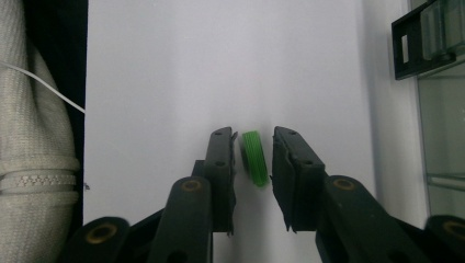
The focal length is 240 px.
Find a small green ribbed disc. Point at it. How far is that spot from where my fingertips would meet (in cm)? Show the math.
Where the fingertips would meet: at (250, 145), depth ≈ 11.2 cm
Small green ribbed disc: at (254, 159), depth ≈ 10.7 cm
Ahead = object depth − fingertip depth = 10.7 − 11.2 = -0.5 cm
Right of the fingertips ≈ 0.1 cm
Down from the fingertips ≈ 0.6 cm
Total distance = √(ahead² + right² + down²) = √((-0.5)² + 0.1² + 0.6²) = 0.8 cm
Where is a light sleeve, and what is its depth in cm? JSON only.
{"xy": [34, 136], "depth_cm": 13.9}
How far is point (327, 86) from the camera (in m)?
0.115
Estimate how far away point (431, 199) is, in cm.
10.7
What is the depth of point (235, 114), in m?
0.114
